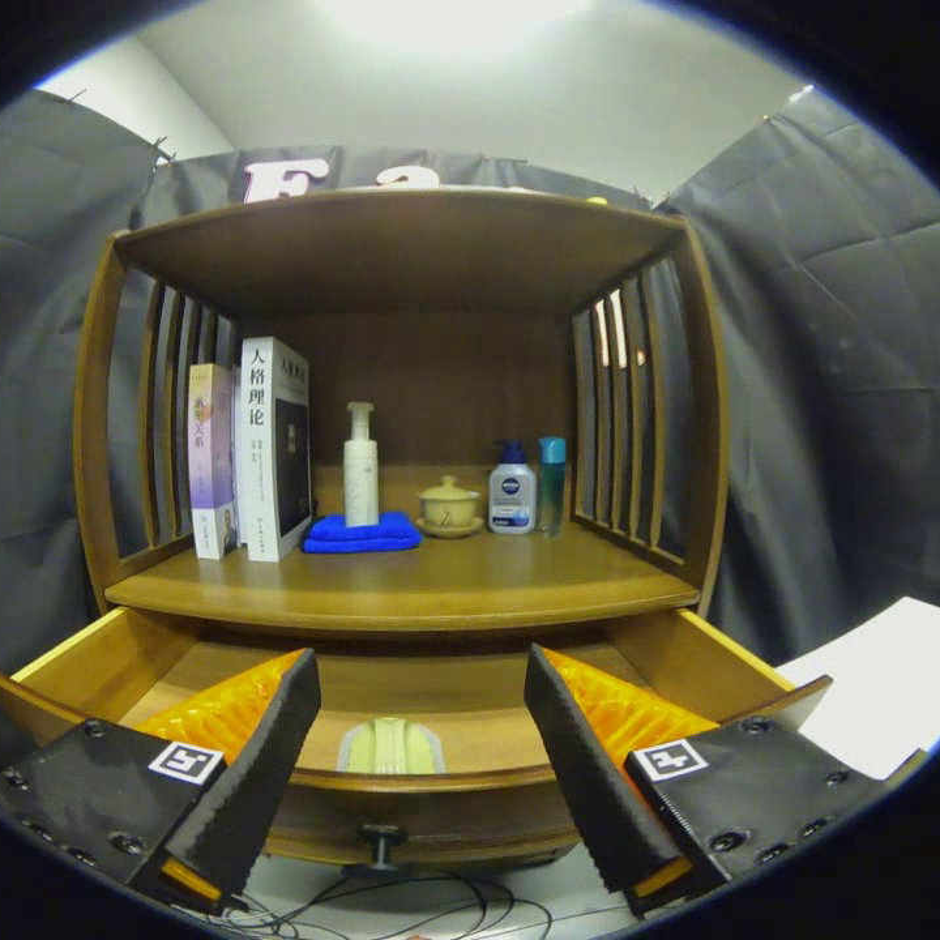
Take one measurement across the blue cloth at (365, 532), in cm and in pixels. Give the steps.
Physical size ≈ 12.7 cm
Endpoints: (306, 535), (417, 530)
Size in pixels = √((417 − 306)² + (535 − 530)²) = 111 px
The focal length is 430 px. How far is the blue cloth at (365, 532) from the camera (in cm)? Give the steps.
Depth = focal length × physical size / size in pixels = 430 × 12.7 / 111 = 49.2 cm
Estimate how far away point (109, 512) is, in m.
0.307
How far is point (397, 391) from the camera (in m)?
0.614
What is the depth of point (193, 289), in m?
0.412
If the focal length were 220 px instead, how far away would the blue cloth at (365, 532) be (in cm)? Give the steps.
Depth = focal length × physical size / size in pixels = 220 × 12.7 / 111 = 25.2 cm
